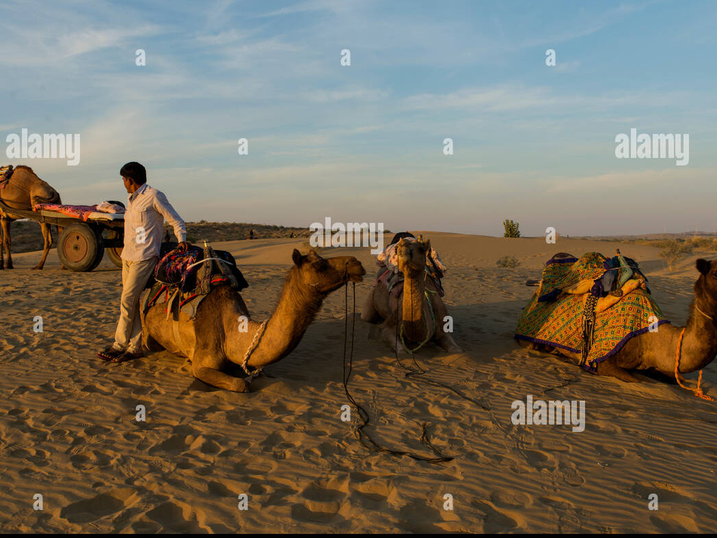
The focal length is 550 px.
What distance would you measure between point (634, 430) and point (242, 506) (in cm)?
391

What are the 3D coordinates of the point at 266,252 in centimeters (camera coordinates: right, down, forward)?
(-395, -70, 2360)

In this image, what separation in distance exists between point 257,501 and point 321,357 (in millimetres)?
4008

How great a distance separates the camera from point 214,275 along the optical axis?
658cm

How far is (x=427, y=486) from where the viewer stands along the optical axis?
4.14m

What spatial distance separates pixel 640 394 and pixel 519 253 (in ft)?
70.7

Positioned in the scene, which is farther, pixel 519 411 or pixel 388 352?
pixel 388 352

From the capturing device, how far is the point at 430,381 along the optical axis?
6849 millimetres

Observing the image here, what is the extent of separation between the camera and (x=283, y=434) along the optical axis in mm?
5040

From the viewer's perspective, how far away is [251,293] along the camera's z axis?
1283cm

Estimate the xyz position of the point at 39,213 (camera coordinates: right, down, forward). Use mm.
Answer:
(-8149, -1411, 13874)

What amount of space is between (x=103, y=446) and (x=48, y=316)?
5.78m

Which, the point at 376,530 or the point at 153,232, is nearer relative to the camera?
the point at 376,530

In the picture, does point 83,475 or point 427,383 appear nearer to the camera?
point 83,475

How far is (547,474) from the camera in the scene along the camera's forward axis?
4468 mm

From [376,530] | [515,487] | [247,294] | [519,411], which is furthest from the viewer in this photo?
[247,294]

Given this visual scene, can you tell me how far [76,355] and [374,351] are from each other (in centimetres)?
409

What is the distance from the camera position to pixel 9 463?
425 cm

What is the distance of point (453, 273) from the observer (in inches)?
715

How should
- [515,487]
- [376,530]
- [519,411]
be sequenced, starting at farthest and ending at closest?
[519,411] → [515,487] → [376,530]

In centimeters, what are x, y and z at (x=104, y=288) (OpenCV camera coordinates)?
(-573, 43, 1231)

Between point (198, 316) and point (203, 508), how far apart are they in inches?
118

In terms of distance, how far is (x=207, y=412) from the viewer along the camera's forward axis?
5518mm
